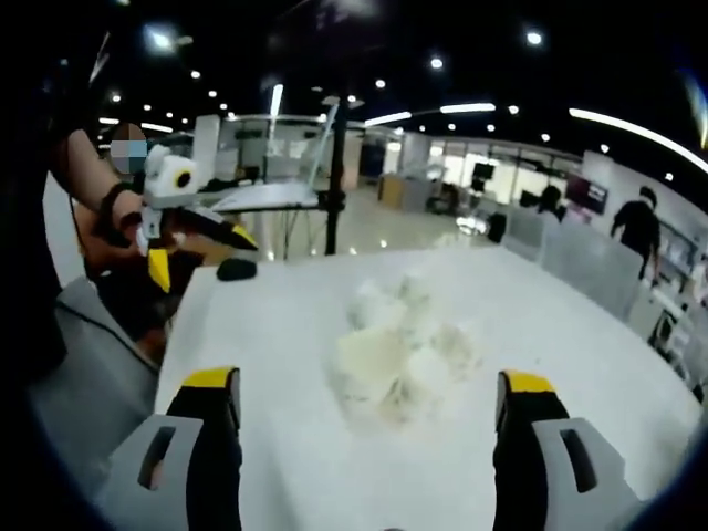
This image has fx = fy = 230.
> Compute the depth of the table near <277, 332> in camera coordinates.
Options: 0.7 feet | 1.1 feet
1.1 feet
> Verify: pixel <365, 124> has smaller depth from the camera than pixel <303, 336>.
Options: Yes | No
No
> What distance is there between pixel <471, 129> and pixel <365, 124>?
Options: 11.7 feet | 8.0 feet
8.0 feet
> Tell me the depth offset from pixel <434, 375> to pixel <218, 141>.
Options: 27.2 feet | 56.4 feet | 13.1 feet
13.1 feet
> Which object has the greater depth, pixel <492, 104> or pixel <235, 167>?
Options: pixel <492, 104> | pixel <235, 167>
pixel <235, 167>
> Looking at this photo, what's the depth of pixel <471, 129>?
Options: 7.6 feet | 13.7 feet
13.7 feet
